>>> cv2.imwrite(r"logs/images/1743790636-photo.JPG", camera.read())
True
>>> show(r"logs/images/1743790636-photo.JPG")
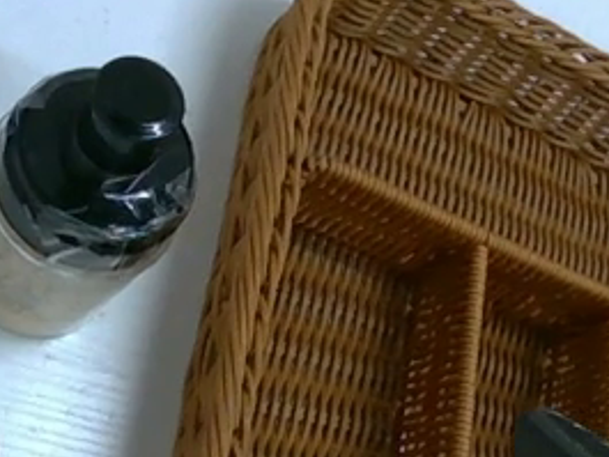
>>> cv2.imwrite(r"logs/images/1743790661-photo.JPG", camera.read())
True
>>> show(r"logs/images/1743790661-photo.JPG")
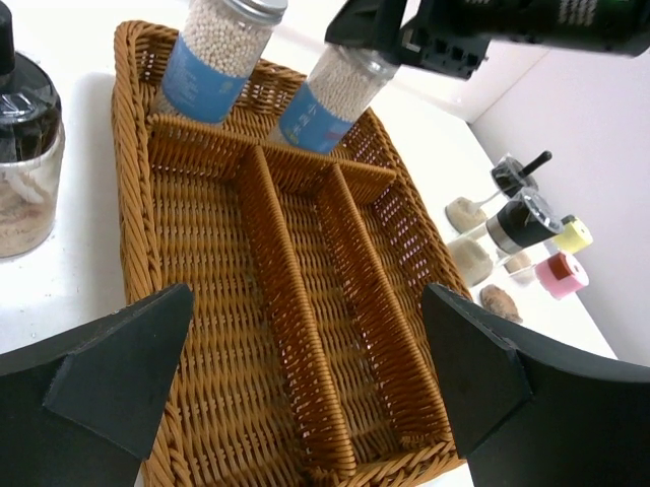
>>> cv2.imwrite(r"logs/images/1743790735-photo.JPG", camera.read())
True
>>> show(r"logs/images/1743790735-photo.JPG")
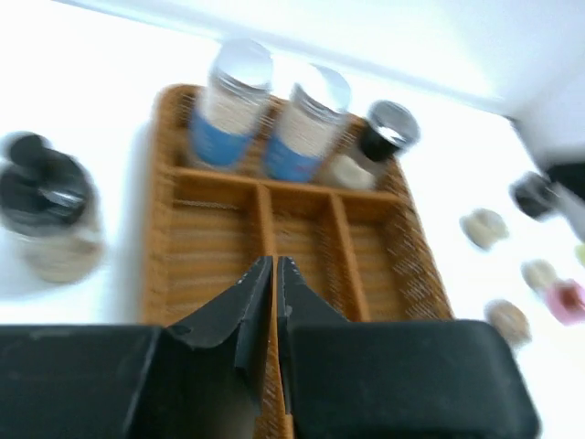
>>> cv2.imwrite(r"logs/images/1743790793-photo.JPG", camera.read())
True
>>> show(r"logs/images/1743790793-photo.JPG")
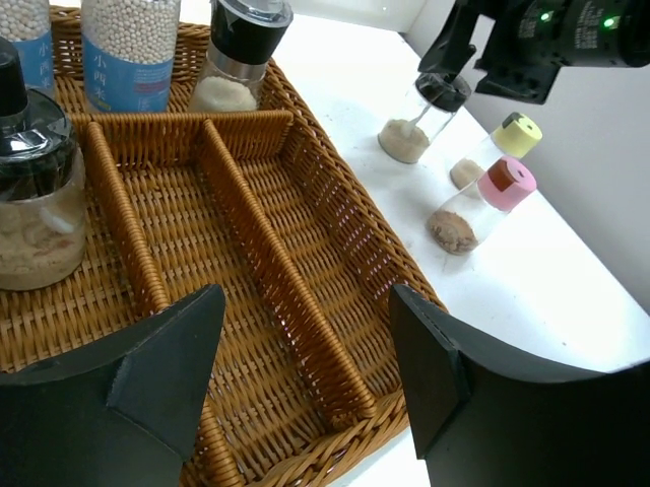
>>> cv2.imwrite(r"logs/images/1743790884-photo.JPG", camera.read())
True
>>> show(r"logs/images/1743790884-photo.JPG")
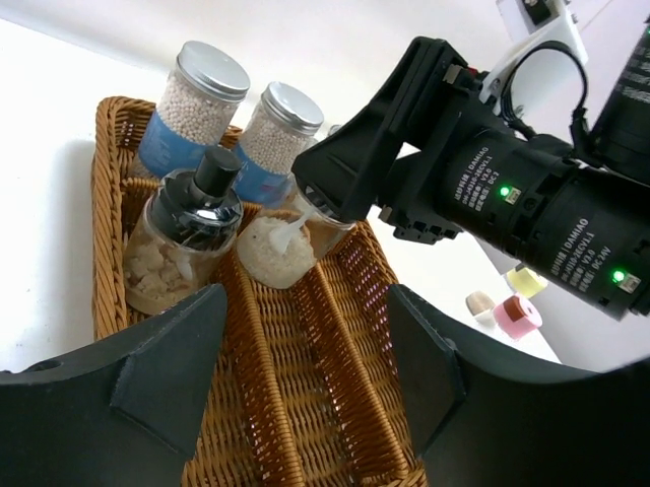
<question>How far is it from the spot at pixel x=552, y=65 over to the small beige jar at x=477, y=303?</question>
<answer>Around 46.0 centimetres, point to point.</answer>
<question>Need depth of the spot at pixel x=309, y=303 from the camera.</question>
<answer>It's 38.6 centimetres away.</answer>
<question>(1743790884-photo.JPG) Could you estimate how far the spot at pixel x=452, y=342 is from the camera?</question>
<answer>The spot at pixel x=452, y=342 sits about 8.7 centimetres away.</answer>
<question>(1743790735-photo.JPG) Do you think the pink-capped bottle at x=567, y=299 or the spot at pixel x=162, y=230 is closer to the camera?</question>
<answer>The spot at pixel x=162, y=230 is the nearer one.</answer>
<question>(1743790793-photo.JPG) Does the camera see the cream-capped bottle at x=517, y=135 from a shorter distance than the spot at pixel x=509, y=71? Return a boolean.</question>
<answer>False</answer>
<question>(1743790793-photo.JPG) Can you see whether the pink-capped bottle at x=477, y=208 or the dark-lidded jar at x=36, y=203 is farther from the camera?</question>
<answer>The pink-capped bottle is the farther one.</answer>
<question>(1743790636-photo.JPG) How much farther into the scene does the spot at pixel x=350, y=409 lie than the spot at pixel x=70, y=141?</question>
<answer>13.8 centimetres farther.</answer>
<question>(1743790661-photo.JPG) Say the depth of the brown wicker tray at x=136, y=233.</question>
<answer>That's 22.3 centimetres.</answer>
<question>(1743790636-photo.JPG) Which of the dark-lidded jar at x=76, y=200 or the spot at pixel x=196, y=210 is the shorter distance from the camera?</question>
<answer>It looks like the dark-lidded jar at x=76, y=200 is nearer.</answer>
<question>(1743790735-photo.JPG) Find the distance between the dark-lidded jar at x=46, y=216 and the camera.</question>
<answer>22.3 centimetres or so.</answer>
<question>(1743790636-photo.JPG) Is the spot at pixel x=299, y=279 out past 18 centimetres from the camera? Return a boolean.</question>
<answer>True</answer>
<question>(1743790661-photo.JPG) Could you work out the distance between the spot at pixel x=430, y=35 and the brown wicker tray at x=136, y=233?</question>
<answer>My estimate is 21.9 centimetres.</answer>
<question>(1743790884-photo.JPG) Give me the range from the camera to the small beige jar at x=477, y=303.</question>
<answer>61.2 centimetres from the camera.</answer>
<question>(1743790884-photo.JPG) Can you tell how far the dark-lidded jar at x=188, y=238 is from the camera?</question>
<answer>Roughly 25.4 centimetres from the viewpoint.</answer>
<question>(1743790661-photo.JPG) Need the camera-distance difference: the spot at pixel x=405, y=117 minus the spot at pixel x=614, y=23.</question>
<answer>Roughly 51.1 centimetres farther from the camera.</answer>
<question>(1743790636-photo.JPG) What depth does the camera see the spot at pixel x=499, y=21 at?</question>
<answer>44.5 centimetres, roughly.</answer>
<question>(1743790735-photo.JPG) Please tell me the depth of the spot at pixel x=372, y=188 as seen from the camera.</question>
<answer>Looks like 42.3 centimetres.</answer>
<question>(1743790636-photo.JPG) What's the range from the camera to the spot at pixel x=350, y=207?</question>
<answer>38.2 centimetres or so.</answer>
